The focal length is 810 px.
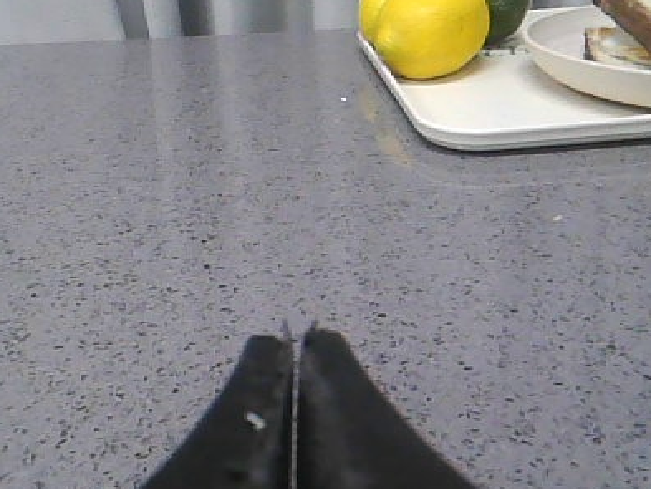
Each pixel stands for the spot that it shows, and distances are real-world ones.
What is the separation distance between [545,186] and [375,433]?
30.9 centimetres

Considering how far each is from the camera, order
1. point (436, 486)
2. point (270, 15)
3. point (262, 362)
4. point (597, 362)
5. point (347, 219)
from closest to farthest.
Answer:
point (436, 486)
point (262, 362)
point (597, 362)
point (347, 219)
point (270, 15)

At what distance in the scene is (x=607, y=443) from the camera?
226mm

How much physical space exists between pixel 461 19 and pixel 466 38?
0.045 ft

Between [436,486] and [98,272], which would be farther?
[98,272]

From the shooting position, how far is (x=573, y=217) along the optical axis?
347mm

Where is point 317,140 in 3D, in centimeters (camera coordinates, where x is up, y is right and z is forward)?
(5.8, -0.5, 44.9)

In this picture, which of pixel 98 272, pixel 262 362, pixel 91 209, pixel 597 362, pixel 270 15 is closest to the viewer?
pixel 262 362

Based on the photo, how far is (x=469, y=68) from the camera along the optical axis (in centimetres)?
55.6

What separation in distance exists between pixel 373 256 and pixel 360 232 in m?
0.021

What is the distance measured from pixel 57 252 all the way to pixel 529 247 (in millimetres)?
193

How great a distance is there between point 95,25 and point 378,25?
0.918 feet

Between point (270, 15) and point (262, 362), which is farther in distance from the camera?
point (270, 15)

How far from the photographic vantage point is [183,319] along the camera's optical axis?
0.943ft

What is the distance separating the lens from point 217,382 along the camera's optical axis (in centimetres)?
25.5

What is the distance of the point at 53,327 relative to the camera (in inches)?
11.26

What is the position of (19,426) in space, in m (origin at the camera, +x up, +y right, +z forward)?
(-0.053, -0.090, 0.239)

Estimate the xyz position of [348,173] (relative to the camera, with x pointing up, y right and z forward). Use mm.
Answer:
(35, 12, 403)

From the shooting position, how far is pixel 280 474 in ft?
0.316

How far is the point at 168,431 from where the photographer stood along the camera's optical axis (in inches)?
9.27

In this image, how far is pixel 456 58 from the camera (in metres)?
0.517

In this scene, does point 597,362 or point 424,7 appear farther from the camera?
point 424,7

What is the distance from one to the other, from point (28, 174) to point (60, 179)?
0.066 ft
